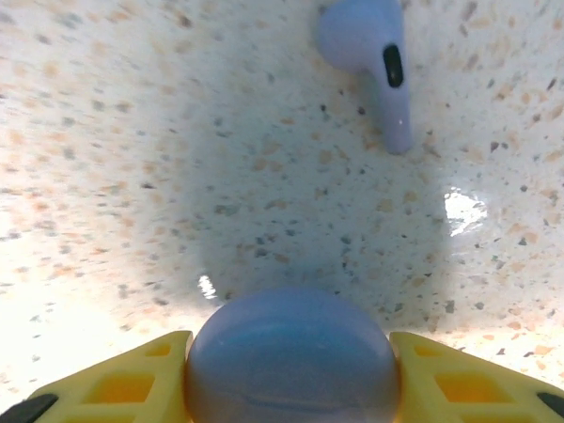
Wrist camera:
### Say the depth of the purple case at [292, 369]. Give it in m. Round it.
0.07 meters.

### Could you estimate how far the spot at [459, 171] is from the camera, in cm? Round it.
8 centimeters.

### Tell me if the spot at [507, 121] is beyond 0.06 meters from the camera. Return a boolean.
True

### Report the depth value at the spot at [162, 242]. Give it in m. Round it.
0.10 meters.

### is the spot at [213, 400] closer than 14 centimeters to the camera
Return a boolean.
True

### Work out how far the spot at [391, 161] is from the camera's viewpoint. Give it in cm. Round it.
8 centimeters.

